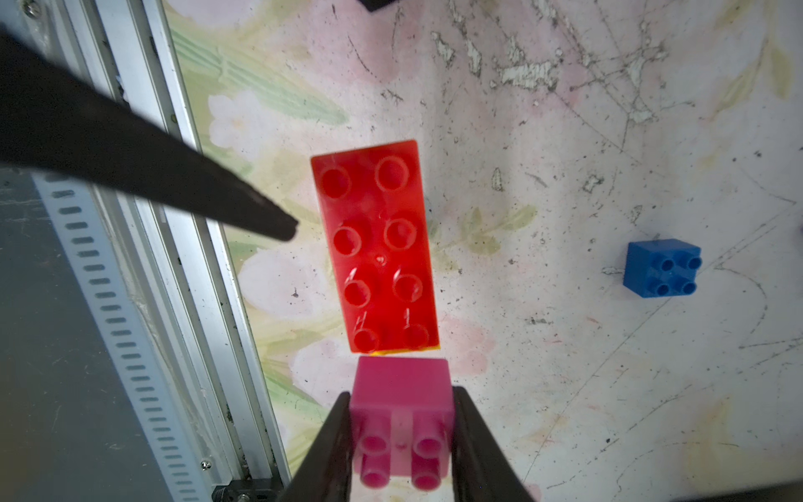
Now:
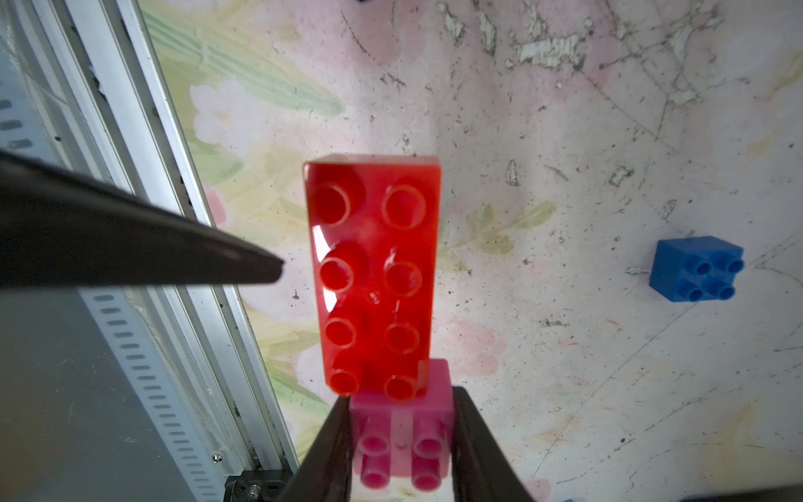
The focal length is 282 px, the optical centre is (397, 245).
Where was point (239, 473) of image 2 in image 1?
[227, 483]
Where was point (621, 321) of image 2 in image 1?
[600, 319]
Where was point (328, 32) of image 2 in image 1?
[336, 52]
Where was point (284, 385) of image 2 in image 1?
[279, 386]
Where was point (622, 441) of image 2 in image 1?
[608, 441]
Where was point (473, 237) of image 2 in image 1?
[463, 238]
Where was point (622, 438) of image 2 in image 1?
[608, 438]
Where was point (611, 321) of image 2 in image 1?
[591, 319]
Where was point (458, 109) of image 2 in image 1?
[449, 122]
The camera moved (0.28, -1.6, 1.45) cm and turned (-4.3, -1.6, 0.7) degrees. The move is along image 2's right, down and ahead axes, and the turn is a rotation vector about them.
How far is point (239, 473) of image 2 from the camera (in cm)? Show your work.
Match in image 1: (227, 483)
Lens distortion: small, but non-square pixels can throw off triangulation
Depth ~ 29.6 cm
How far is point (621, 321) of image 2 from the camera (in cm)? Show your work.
Match in image 1: (600, 319)
Lens distortion: small
Corrected for the turn = (600, 319) rotated by (4.3, 1.6, -0.7) degrees = (609, 296)
Shift in y = 296 - 321 = -25 px
Pixels from centre = 296 - 245 = 51 px
Depth = (focal length * move down - pixels from centre * move ahead) / shift = (282 * (-1.6) - 51 * 1.45) / (-25) = (-451.2 - 73.95) / (-25) = -525.15 / (-25) = 21.0 cm
